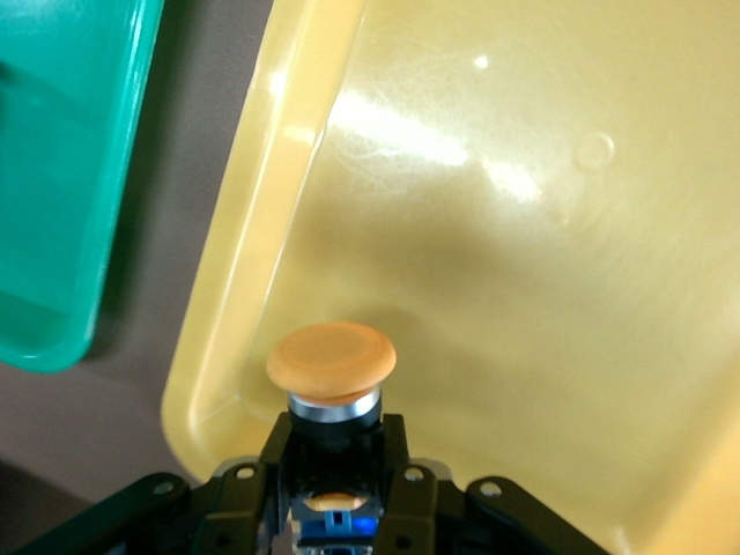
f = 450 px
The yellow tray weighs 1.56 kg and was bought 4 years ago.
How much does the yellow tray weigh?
The yellow tray weighs 1.56 kg.
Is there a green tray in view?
Yes, part of a green tray shows at the upper left.
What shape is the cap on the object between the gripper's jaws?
It is round, like a mushroom top.
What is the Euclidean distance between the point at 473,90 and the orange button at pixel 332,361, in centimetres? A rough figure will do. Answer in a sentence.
My estimate is 12 centimeters.
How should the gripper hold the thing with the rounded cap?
Grip it by the sides of its body below the cap, so the top isn't pressed.
